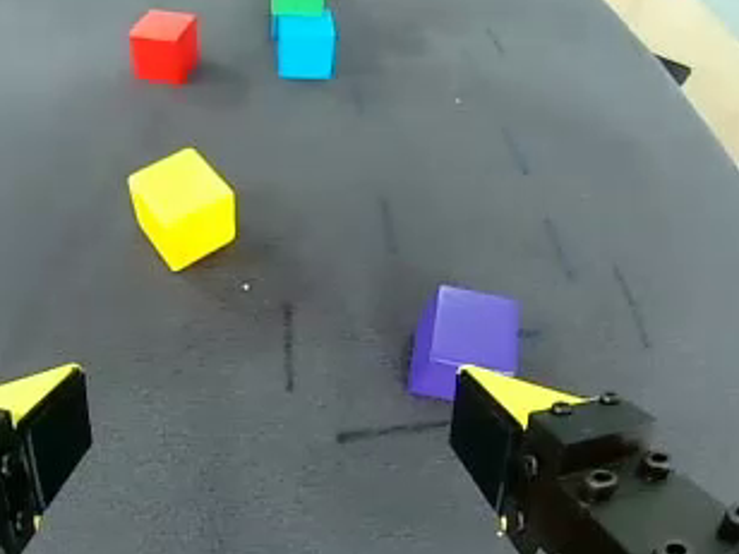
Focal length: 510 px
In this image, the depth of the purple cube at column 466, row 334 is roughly 162 millimeters.
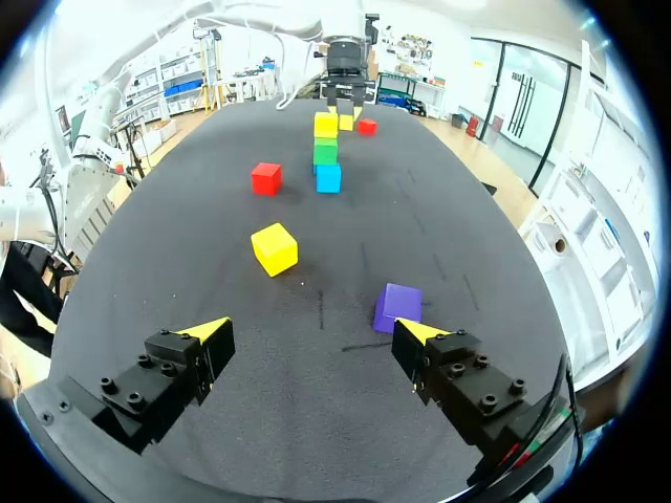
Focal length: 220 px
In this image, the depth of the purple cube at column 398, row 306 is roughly 149 millimeters.
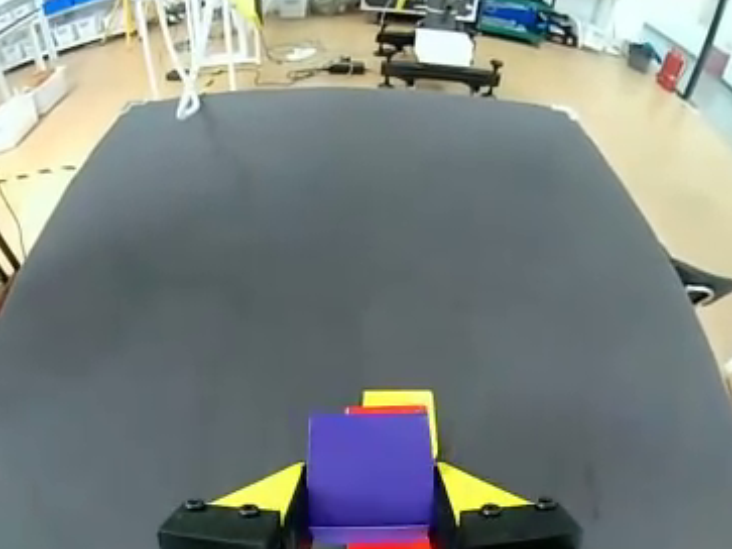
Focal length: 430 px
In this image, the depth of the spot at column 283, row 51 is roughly 2646 millimeters.
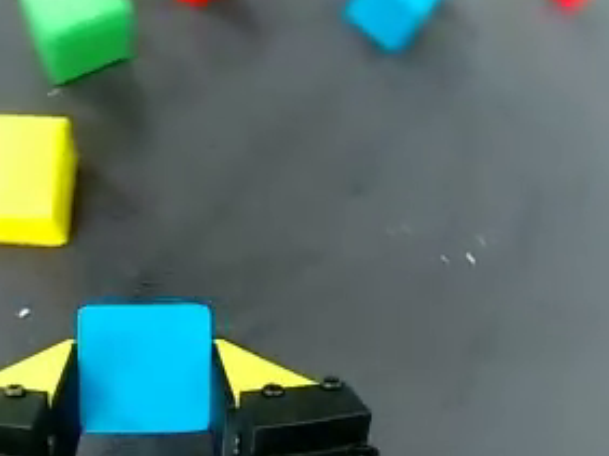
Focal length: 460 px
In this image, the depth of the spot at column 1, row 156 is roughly 100 millimeters.
